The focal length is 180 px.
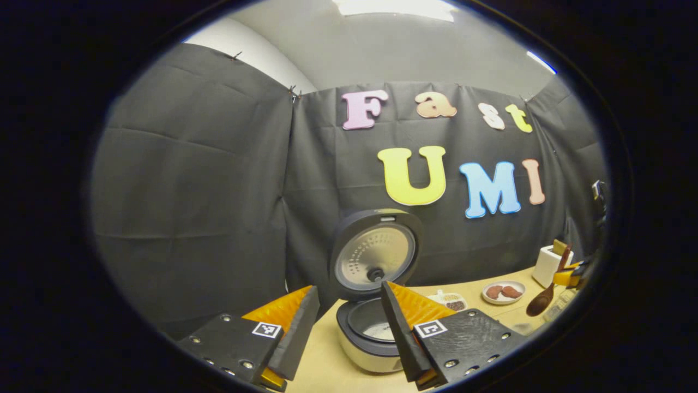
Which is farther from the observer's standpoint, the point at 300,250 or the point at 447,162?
the point at 300,250

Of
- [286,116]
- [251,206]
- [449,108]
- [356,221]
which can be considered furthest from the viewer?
[286,116]

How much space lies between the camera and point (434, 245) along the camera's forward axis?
69.4 centimetres

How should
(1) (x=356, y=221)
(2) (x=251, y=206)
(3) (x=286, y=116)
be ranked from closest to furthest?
(1) (x=356, y=221)
(2) (x=251, y=206)
(3) (x=286, y=116)

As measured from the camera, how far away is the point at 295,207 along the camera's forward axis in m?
0.885

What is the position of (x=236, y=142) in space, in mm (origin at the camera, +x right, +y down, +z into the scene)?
(-500, -273, 628)

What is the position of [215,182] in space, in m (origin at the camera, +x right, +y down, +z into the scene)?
(-0.515, -0.062, 0.528)

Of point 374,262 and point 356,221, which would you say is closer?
point 356,221

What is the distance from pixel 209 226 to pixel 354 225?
0.547 meters

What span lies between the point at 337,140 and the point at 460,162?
0.654 meters

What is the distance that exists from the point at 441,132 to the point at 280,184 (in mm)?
921

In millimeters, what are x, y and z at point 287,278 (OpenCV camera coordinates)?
(-354, 530, 855)

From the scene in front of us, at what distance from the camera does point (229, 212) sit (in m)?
0.577

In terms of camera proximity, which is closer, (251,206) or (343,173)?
(251,206)

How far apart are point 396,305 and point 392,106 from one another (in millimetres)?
1045

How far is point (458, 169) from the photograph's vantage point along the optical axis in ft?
2.341

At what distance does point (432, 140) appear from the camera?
0.770m

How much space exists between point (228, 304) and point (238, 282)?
0.421ft

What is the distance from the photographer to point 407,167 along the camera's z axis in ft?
2.553

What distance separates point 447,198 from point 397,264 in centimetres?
47.9

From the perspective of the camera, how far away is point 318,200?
863 mm

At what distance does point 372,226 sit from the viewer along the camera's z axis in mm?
340

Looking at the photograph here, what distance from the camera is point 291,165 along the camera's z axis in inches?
36.60
